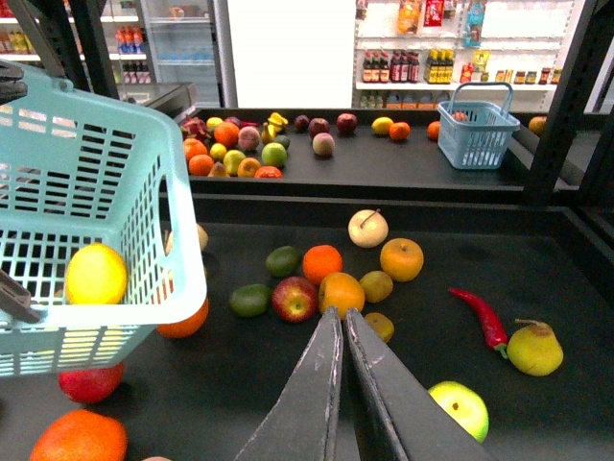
- How far are you from the lemon seen at (97, 273)? Measure from the fingertips. Tell me briefly.
- The lemon seen at (97, 273) is 16.6in away.
